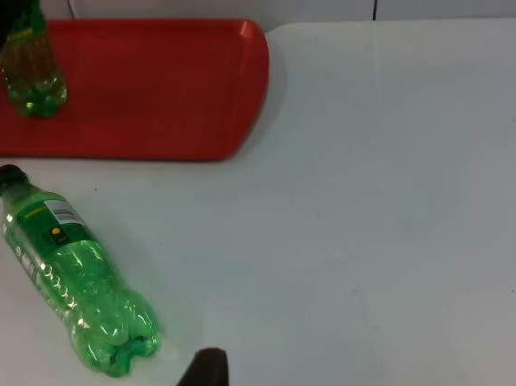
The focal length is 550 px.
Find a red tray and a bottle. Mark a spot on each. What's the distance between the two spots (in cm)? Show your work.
Red tray: pixel (162, 88), depth ≈ 65.3 cm
Bottle: pixel (109, 320), depth ≈ 40.3 cm
Difference in the image plane ≈ 23.4 cm
Depth difference = 65.3 - 40.3 = 25.0 cm
Distance = sqrt(difference in the image plane^2 + depth difference^2) = sqrt(23.4^2 + 25.0^2) = 34.2 cm
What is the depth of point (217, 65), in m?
0.68
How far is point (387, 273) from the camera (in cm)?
47.0
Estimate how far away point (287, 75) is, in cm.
66.0
